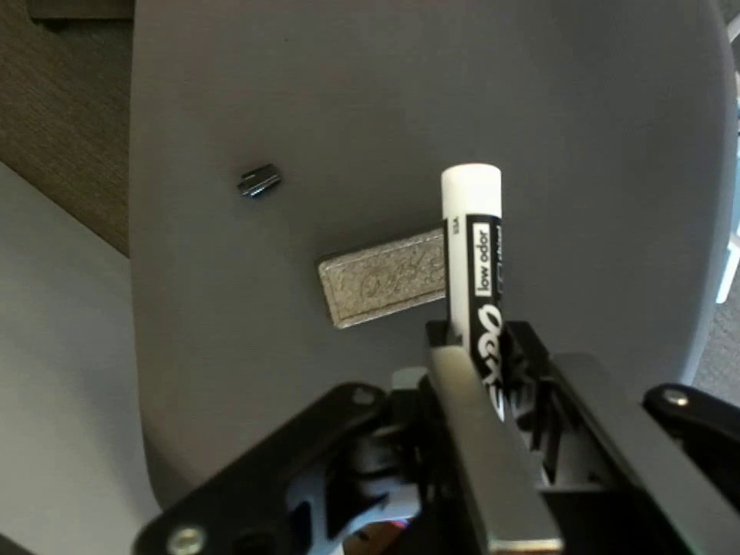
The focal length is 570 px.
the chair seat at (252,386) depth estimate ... 17.1 in
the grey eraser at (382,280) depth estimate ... 15.7 in
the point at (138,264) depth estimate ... 16.5 in
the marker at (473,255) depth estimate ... 6.2 in
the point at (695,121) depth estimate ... 17.6 in
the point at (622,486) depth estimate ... 3.6 in
